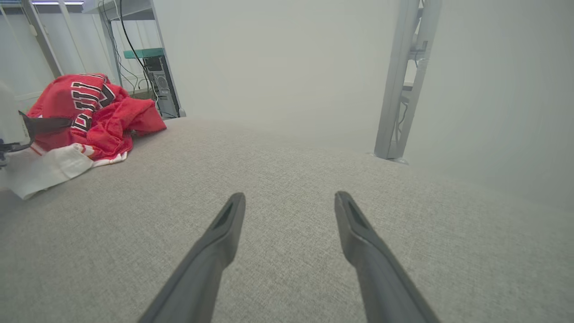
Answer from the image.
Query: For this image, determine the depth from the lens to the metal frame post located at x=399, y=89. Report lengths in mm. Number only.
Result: 497
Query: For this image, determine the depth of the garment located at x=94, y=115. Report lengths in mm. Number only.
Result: 312
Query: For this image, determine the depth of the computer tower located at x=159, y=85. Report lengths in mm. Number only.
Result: 1599
